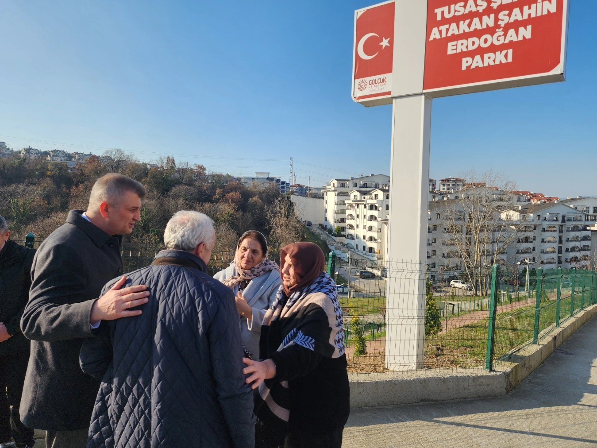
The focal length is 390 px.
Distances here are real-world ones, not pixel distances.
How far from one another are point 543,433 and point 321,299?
2.79 metres

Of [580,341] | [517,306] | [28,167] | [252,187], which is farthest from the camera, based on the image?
[252,187]

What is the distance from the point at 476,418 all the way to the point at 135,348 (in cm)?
329

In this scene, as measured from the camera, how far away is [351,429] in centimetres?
324

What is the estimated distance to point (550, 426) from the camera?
3.46 m

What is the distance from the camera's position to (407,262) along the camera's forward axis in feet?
14.7

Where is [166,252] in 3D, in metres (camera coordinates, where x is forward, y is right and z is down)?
(1.61, -0.54, 0.12)

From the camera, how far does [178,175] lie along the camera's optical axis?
46839mm

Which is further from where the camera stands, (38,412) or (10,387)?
(10,387)

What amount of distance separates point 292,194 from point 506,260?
3556 cm

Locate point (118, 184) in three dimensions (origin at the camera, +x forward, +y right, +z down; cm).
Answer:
(199, -92, -20)

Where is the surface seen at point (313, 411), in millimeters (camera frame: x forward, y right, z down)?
(1949, 73, 935)

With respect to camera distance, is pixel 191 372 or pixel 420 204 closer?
pixel 191 372

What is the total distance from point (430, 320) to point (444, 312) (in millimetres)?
1090

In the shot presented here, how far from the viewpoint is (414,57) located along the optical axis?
454 cm

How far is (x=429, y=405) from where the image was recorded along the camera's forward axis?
3786 mm

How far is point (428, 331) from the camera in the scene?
647 cm

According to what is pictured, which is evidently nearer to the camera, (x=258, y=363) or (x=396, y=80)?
(x=258, y=363)

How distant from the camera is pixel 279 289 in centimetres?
234

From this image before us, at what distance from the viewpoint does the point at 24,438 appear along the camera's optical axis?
8.25 ft

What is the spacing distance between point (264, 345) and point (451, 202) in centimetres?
4000

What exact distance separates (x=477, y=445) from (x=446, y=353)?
2.36m

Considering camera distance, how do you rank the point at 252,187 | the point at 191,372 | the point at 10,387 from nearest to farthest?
the point at 191,372 → the point at 10,387 → the point at 252,187
